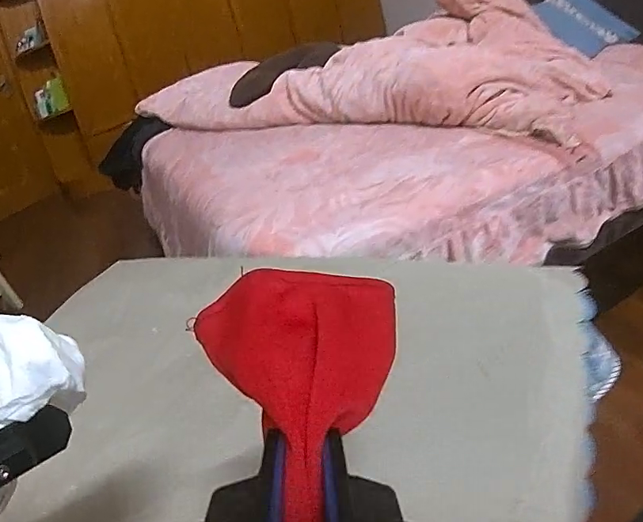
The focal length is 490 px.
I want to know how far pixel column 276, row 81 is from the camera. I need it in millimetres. Roughly 1292 millimetres
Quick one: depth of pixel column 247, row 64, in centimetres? Roughly 187.9 centimetres
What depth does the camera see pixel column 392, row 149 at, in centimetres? Roughly 94.8 centimetres
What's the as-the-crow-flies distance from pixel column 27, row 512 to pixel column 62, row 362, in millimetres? Roughly 244 millimetres
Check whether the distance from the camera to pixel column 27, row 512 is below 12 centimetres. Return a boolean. False
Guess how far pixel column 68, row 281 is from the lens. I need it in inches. Roughly 76.4 inches
